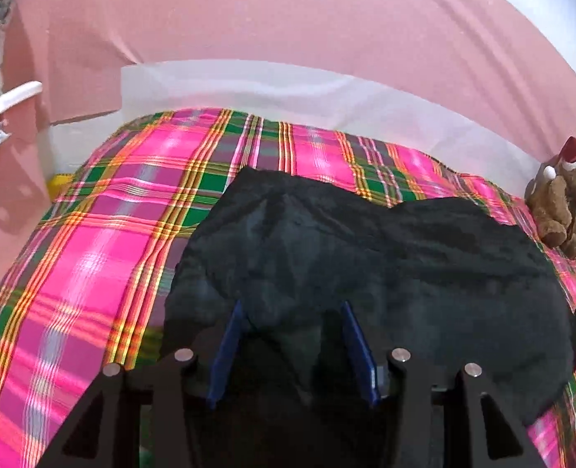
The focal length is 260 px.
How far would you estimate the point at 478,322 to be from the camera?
12.2 centimetres

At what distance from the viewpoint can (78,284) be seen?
0.594 ft

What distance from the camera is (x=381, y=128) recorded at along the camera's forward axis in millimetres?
586

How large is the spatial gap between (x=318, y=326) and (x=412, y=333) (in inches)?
2.09

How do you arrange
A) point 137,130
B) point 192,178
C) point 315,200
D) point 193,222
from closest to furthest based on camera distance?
point 315,200 → point 193,222 → point 192,178 → point 137,130

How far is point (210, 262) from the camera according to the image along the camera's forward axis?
15.1 cm

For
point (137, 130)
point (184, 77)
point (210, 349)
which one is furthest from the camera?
point (184, 77)

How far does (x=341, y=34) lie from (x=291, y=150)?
0.321m

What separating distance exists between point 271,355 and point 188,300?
5.6 cm

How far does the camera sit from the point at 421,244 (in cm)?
17.7

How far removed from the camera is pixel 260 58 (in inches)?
18.87

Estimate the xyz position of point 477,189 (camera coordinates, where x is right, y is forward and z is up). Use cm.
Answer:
(54.9, 58.2, 13.3)

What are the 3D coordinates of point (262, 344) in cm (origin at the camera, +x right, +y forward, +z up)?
(-1.3, 12.0, -5.6)

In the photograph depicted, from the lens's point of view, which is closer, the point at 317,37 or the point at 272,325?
the point at 272,325

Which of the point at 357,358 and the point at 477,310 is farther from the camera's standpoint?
the point at 477,310

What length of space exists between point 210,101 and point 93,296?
1.731ft

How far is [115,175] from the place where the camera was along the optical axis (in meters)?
0.309

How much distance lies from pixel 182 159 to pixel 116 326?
0.275 m

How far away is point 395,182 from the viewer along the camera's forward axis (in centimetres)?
46.3

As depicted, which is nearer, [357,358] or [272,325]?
[357,358]

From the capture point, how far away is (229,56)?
47.3 cm

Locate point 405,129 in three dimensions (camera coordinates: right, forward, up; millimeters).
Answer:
(311, 583, 278)

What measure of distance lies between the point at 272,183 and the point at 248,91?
0.451 metres
